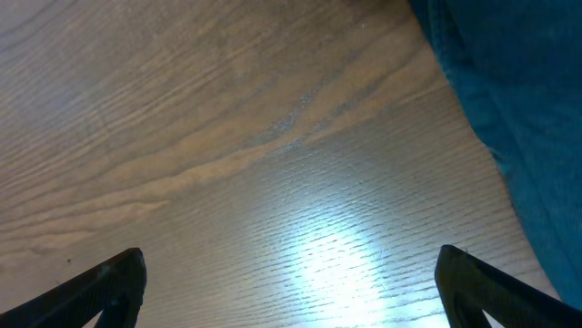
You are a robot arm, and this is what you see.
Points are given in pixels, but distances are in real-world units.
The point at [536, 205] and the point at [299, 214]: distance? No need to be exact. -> 0.16 m.
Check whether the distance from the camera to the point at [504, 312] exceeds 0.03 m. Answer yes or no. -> Yes.
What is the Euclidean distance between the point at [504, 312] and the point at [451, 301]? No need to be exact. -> 0.02 m.
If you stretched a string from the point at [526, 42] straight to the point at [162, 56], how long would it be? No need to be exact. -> 0.26 m.
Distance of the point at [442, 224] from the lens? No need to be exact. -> 0.22 m.
